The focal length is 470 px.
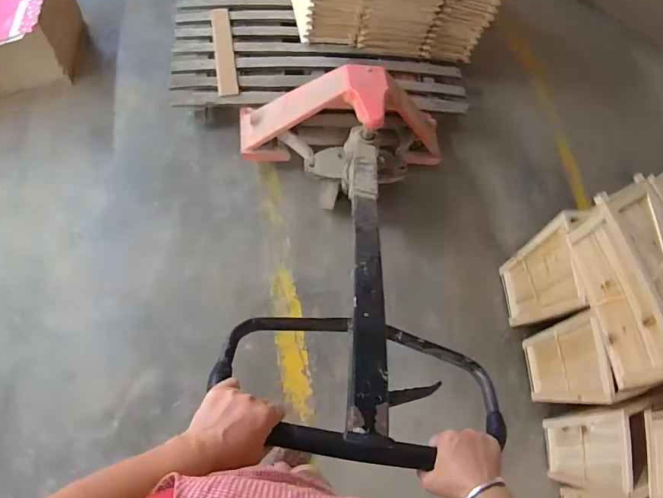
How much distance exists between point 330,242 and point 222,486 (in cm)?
122.0

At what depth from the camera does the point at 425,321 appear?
4.735 feet

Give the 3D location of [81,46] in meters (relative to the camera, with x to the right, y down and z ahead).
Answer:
(-0.911, -0.788, 1.470)

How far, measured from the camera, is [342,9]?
137.9 cm

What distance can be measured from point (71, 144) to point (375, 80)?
1065 millimetres

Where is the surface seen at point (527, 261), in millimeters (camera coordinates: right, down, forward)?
(599, 29, 1339)

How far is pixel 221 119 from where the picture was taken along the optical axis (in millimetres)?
1551

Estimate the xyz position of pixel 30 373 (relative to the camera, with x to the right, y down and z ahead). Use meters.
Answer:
(-0.862, 0.352, 1.116)

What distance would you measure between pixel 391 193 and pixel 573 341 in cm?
74.8

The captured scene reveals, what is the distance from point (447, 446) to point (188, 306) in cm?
101.5

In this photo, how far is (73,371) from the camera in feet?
3.779

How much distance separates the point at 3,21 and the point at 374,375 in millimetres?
1526

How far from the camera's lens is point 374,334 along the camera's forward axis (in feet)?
2.118

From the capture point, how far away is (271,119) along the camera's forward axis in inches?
51.10

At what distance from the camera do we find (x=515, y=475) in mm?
1315

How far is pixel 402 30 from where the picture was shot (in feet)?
4.814

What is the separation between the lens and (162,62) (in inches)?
58.07
